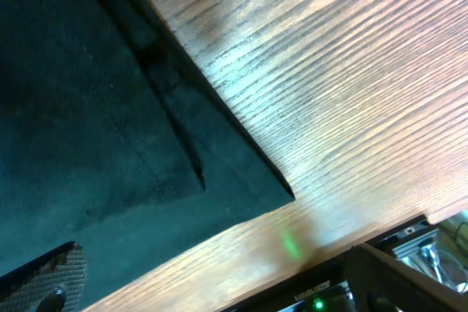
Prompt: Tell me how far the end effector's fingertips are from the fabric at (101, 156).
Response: ~7.4 cm

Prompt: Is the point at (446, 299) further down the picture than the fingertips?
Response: yes

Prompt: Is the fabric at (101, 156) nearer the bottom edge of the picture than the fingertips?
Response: no

